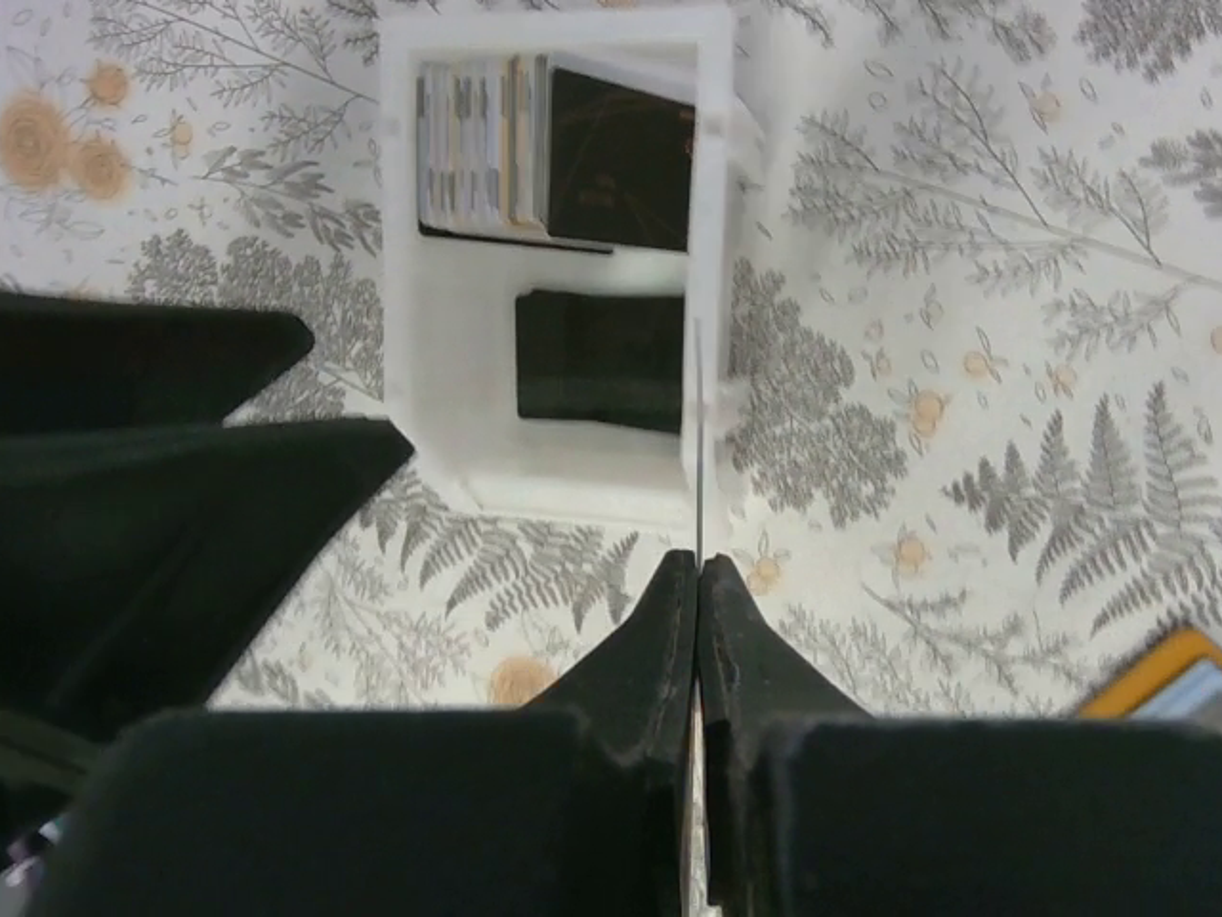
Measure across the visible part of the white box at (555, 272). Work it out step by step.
Actual size ~ 12.0 cm
Endpoints: (384, 275), (729, 270)
Apparent size = sqrt((729 - 384)**2 + (275 - 270)**2) = 345 px
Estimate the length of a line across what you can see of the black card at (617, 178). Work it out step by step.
Actual size ~ 5.0 cm
Endpoints: (613, 242), (624, 86)
Apparent size = sqrt((624 - 613)**2 + (242 - 86)**2) = 156 px
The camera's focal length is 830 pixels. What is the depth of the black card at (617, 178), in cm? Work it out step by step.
Distance = focal length * actual size / apparent size = 830 * 5.0 / 156 = 26.6 cm
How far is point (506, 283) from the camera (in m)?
0.345
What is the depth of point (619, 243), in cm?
28.7
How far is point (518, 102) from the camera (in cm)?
26.9
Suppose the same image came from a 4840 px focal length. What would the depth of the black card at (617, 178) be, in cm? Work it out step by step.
Distance = focal length * actual size / apparent size = 4840 * 5.0 / 156 = 155.1 cm
